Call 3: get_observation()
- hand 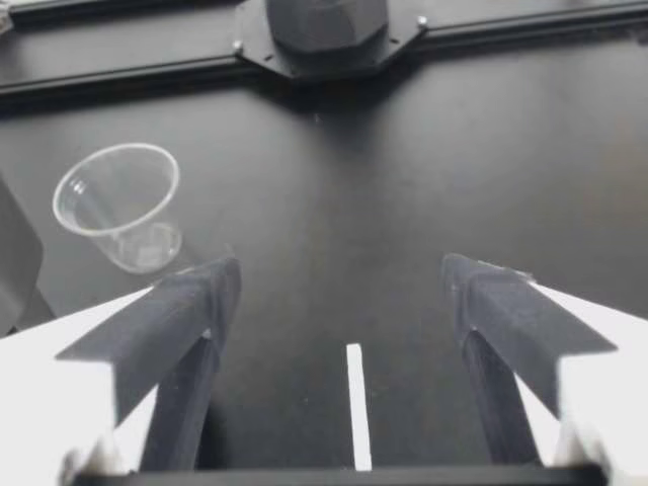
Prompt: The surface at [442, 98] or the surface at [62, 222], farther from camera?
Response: The surface at [442, 98]

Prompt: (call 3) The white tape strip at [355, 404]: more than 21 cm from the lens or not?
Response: Yes

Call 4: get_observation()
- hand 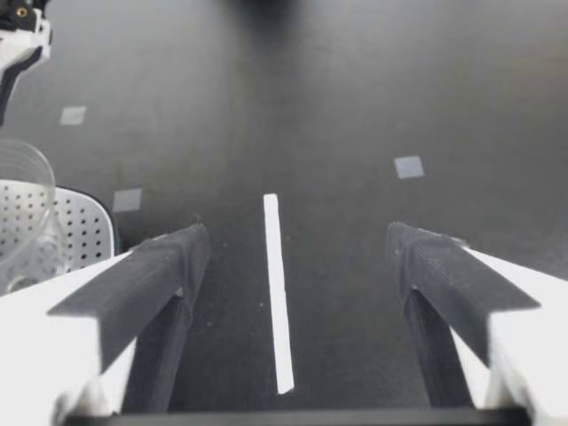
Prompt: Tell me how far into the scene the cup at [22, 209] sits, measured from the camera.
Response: 38.1 cm

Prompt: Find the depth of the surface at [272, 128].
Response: 44.5 cm

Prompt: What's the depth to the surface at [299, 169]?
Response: 42.0 cm

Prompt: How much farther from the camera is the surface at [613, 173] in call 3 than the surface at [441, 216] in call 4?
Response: 13.2 cm

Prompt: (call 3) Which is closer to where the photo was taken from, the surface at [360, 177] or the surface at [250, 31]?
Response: The surface at [360, 177]

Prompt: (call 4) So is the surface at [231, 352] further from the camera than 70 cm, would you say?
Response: No

